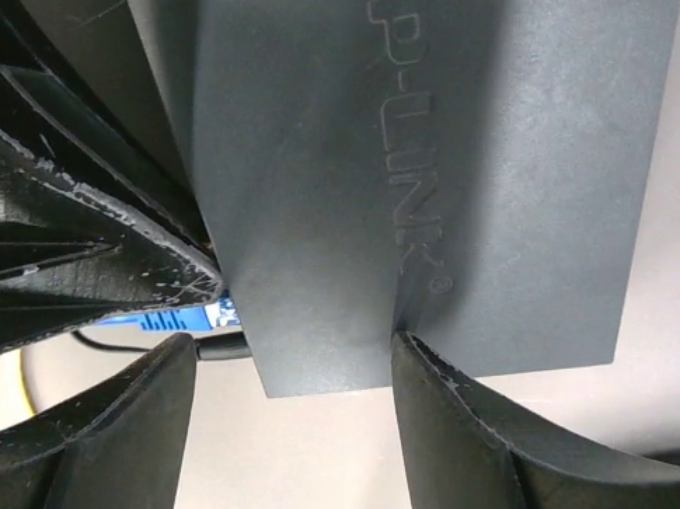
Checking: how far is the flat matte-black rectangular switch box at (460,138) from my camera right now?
0.117 meters
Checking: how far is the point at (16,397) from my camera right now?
0.211 meters
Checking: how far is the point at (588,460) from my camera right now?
0.070 meters
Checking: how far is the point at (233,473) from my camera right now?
0.238 meters
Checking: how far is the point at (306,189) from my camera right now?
0.124 meters
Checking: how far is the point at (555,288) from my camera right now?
0.142 meters
